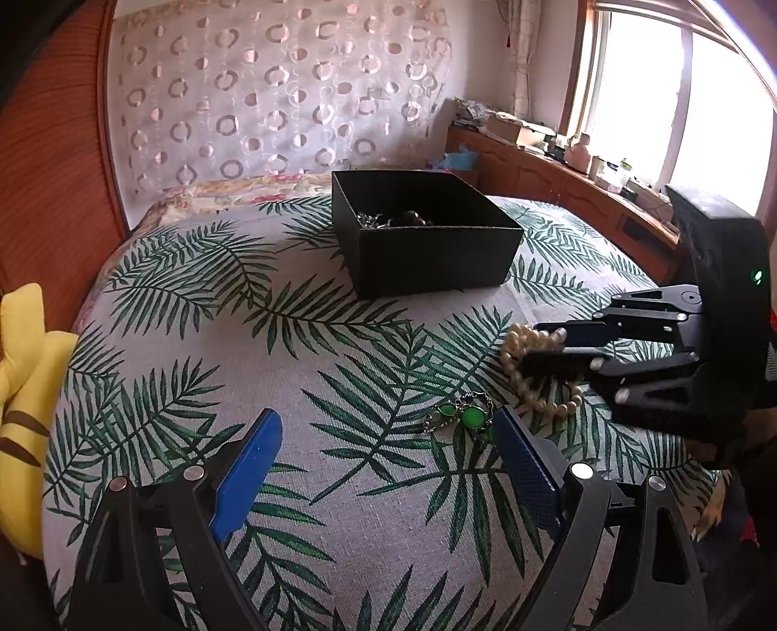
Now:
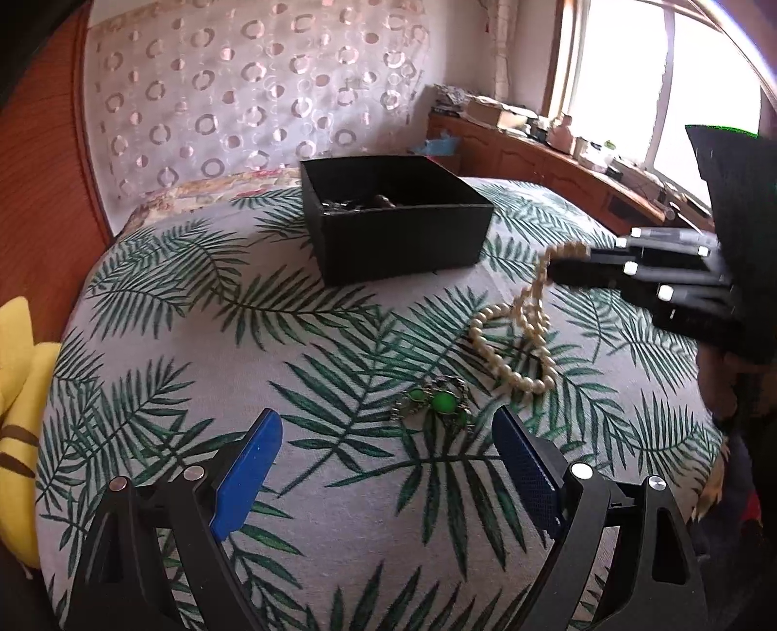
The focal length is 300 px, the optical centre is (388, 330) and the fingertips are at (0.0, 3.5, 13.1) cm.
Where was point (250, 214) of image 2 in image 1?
[278, 220]
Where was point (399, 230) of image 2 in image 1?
[431, 248]
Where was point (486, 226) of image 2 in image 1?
[514, 250]
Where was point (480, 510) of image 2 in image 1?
[503, 521]
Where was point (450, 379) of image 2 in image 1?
[478, 395]
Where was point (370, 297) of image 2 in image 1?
[401, 312]
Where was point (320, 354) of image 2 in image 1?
[353, 365]
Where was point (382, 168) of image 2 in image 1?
[413, 183]
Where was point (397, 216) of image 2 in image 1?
[430, 235]
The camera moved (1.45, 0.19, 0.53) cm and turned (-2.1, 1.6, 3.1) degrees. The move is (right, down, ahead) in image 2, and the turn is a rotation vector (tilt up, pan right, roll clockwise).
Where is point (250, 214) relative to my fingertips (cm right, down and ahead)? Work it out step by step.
Same point in image 1: (278, 220)
Lens distortion: too large to triangulate
Depth by eye ≈ 27.8 cm
Right of the camera ≈ -14.7 cm
Down from the camera ≈ -12.4 cm
Offset = (right, down, depth) - fingertips = (-14.7, -12.4, 27.8) - (0.0, 3.5, 13.1) = (-14.7, -15.9, 14.7) cm
Would closing now pinch that exact spot? no
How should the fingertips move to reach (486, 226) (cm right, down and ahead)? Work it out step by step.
Same point in image 1: (514, 250)
Lens distortion: too large to triangulate
Depth by eye ≈ 20.9 cm
Right of the camera ≈ 7.4 cm
Down from the camera ≈ -7.9 cm
Offset = (right, down, depth) - fingertips = (7.4, -7.9, 20.9) - (0.0, 3.5, 13.1) = (7.4, -11.4, 7.8) cm
Would closing now pinch that exact spot? no
